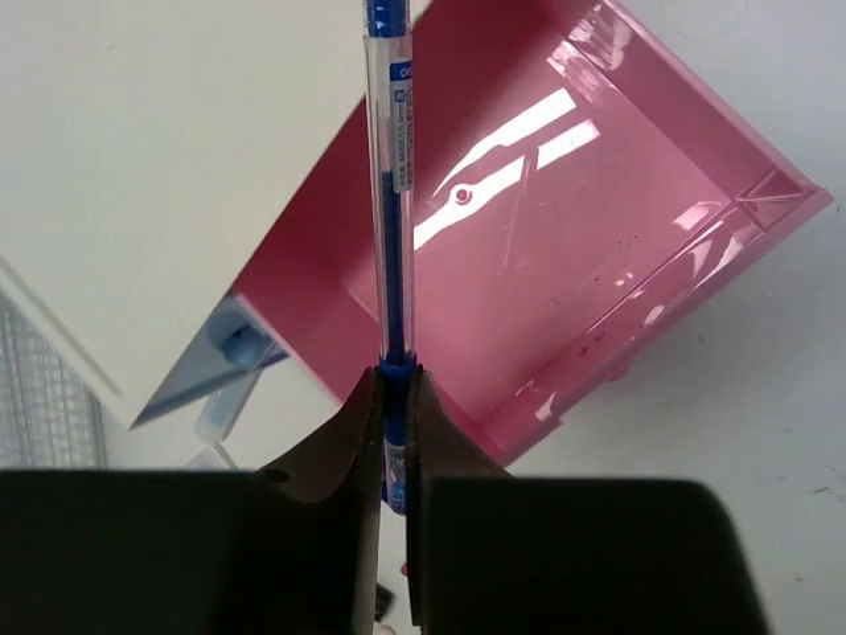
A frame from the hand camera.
the slim blue pen near (391, 199) distance (gripper tips): 2 inches
